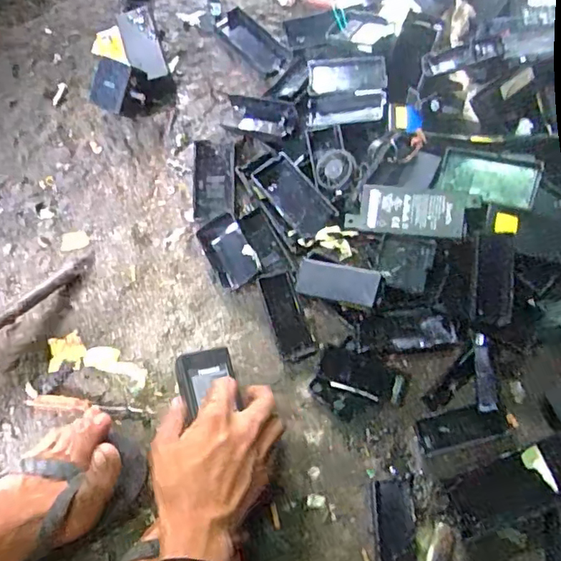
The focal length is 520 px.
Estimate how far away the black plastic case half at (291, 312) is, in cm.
55.2
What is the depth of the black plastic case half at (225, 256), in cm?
57.1
